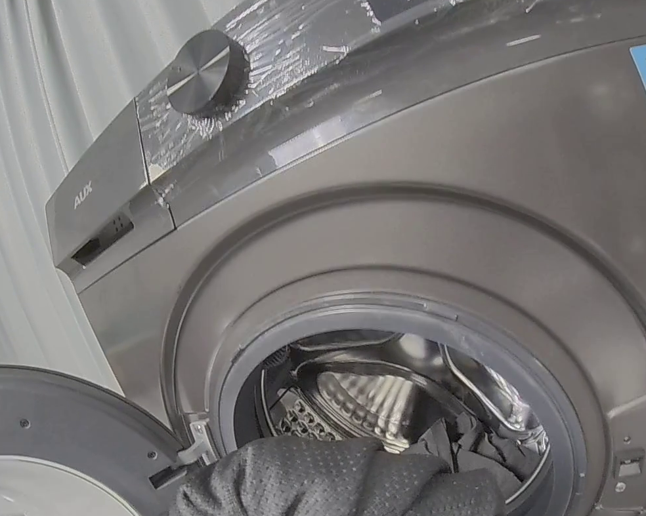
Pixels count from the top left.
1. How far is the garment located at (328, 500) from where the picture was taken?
5.0 cm
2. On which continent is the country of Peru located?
Peru is located in South America.
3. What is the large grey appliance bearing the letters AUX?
It is a front-loading washing machine.
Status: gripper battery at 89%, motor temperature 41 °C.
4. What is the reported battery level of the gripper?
89%
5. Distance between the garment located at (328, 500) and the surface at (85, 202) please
35.7 cm
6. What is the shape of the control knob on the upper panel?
The control knob is round.
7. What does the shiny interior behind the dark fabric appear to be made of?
It appears to be made of metal.
